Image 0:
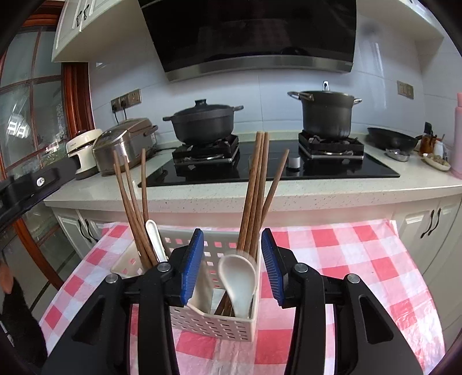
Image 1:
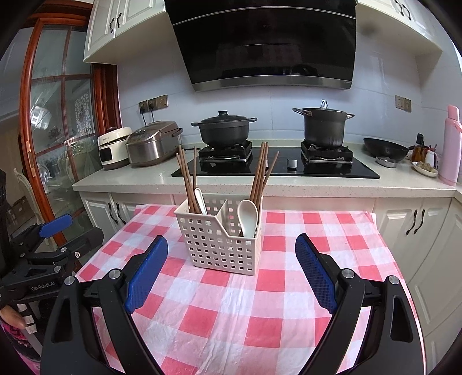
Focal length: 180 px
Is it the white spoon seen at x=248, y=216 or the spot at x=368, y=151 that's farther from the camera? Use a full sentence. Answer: Given the white spoon seen at x=248, y=216 and the spot at x=368, y=151, the farther one from the lens is the spot at x=368, y=151.
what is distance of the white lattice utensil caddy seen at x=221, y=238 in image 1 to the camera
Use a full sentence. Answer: The camera is separated from the white lattice utensil caddy seen at x=221, y=238 in image 1 by 311 millimeters.
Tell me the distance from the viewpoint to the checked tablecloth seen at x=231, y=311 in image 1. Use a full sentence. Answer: The scene depth at the checked tablecloth seen at x=231, y=311 in image 1 is 262 millimeters.
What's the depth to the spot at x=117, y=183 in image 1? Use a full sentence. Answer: The z-distance from the camera to the spot at x=117, y=183 in image 1 is 683 millimeters.
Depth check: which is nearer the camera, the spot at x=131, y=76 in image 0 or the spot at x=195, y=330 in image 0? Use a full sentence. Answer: In the depth comparison of the spot at x=131, y=76 in image 0 and the spot at x=195, y=330 in image 0, the closer one is the spot at x=195, y=330 in image 0.
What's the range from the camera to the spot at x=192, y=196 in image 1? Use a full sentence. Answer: The spot at x=192, y=196 in image 1 sits 356 millimeters from the camera.
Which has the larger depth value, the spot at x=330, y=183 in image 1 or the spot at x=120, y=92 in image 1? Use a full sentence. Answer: When the spot at x=330, y=183 in image 1 and the spot at x=120, y=92 in image 1 are compared by camera distance, the farther is the spot at x=120, y=92 in image 1.
